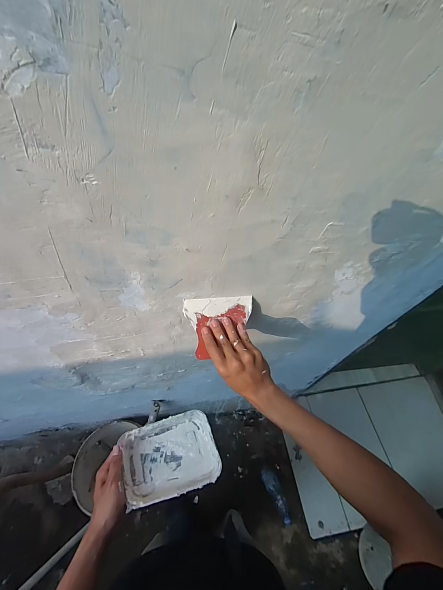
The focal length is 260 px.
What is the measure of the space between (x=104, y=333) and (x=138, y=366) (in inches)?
8.90

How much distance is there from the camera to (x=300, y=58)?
0.204 m

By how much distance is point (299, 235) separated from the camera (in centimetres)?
37.5

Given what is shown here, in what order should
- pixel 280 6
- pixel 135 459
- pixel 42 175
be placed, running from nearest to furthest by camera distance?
pixel 280 6, pixel 42 175, pixel 135 459

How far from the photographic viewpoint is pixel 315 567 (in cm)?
126.8

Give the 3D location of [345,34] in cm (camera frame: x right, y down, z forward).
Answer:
(9.1, -19.4, 19.8)

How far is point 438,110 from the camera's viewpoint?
265 millimetres

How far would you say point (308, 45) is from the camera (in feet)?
0.650

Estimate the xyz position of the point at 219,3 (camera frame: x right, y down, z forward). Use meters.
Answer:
(-0.002, -0.192, 0.170)

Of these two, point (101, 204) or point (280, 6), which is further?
point (101, 204)

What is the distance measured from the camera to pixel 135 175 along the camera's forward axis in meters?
0.254

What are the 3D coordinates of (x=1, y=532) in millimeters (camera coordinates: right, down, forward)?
(-1007, 1084, 1157)

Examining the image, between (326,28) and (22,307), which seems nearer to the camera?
(326,28)

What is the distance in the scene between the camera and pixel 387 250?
1.486ft

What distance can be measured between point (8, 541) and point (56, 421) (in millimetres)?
640

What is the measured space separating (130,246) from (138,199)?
7.1 centimetres

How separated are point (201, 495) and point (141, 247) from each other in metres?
1.463

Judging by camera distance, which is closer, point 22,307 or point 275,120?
point 275,120

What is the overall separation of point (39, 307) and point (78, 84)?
326mm

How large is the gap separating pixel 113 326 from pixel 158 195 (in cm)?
29.6

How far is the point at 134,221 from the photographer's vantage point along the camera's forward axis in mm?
299

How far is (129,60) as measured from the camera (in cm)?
18.3

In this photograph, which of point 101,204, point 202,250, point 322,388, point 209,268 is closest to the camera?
point 101,204
